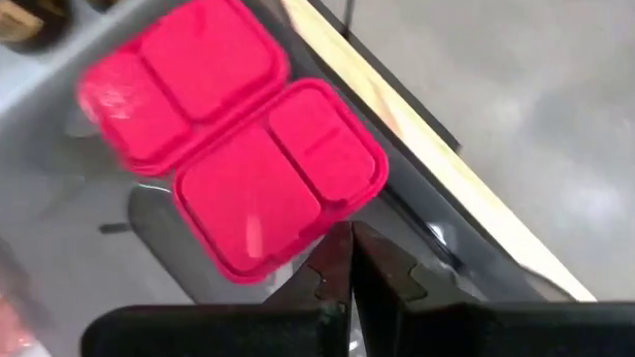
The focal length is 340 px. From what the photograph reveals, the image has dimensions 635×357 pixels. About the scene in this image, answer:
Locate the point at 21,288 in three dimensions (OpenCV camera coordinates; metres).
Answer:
(-0.164, 0.061, 0.186)

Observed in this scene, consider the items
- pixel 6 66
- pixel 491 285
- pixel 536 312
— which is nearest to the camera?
pixel 536 312

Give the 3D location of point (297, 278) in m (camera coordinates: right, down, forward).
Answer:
(-0.004, 0.020, 0.067)

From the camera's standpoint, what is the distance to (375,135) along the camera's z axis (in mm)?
175

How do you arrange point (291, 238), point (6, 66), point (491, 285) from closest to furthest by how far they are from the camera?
point (291, 238), point (491, 285), point (6, 66)

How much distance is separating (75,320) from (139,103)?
0.151 metres

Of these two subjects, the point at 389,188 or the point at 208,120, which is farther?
the point at 389,188

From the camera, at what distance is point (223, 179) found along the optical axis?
0.109m

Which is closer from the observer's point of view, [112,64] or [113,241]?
[112,64]

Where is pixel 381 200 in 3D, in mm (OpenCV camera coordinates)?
(37, 13, 191)

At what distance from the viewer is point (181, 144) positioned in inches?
4.31

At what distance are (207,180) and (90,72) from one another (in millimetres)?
54

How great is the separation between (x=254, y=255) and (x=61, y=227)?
15.5 cm

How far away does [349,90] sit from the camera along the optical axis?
0.587ft

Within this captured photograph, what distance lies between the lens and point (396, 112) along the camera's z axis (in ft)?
0.603

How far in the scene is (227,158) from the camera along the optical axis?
0.110m

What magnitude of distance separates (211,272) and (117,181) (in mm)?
78

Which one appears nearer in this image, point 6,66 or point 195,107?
point 195,107

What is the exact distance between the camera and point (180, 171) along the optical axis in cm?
11.0

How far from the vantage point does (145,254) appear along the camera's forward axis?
0.192 m

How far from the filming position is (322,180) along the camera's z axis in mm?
108

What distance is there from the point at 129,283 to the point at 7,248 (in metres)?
0.072

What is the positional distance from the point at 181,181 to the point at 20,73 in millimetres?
175
